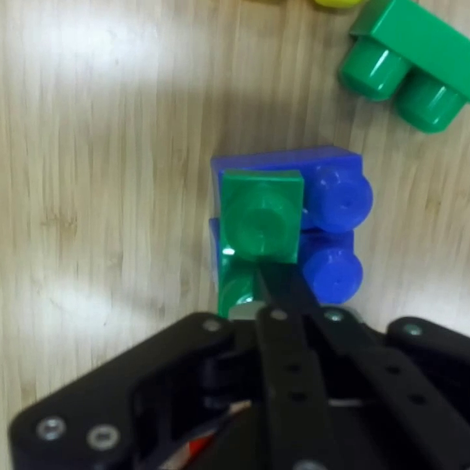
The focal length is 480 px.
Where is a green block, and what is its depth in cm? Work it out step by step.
Pixel: (410, 54)
Edge pixels: (352, 25), (467, 102)
Span in the image = sqrt((467 - 352)**2 + (102 - 25)**2) = 138 px
Actual span ~ 6.1 cm
Distance = focal length * actual span / span in the image = 480 * 6.1 / 138 = 21.2 cm
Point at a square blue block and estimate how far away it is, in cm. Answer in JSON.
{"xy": [329, 165], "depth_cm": 19.1}
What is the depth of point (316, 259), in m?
0.188
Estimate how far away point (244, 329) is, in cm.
12.9
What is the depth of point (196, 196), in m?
0.247
